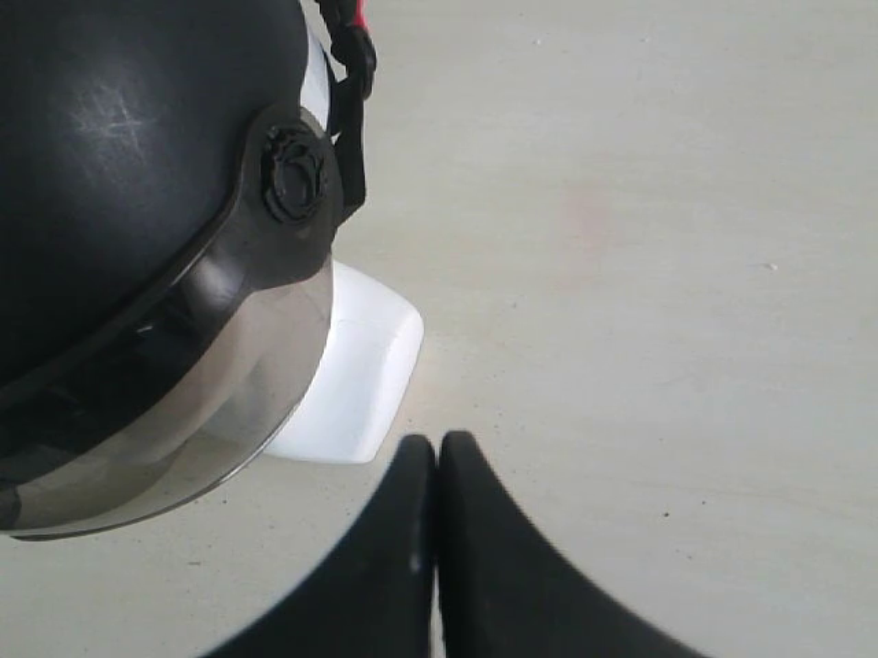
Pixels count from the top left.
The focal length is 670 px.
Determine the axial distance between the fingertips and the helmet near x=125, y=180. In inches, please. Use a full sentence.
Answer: Along the gripper's pointing direction, the helmet near x=125, y=180 lies ahead of the fingertips by 3.3 inches.
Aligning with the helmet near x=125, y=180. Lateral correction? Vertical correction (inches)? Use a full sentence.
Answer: Getting the TCP in line with the helmet near x=125, y=180 takes 3.3 inches to the left and 1.5 inches up.
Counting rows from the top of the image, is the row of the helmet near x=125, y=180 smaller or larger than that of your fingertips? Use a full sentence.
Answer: The row number is smaller for the helmet near x=125, y=180.
